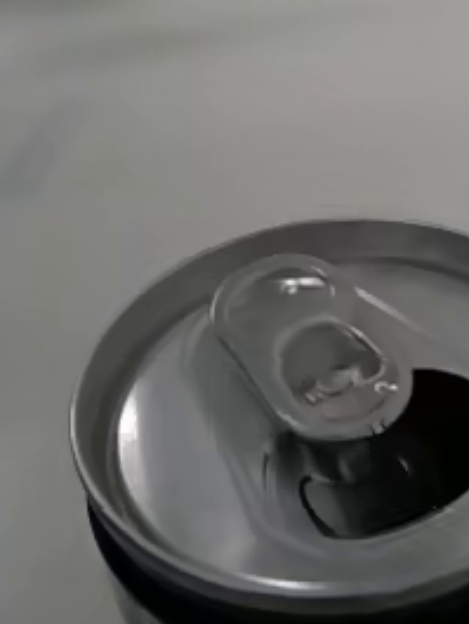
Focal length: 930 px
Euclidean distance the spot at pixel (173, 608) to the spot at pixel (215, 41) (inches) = 14.8
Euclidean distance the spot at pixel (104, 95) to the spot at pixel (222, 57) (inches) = 2.2
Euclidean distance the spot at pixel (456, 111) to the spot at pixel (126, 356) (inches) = 10.6
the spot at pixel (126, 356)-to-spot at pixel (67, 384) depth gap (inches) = 6.0
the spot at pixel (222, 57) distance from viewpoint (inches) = 16.1
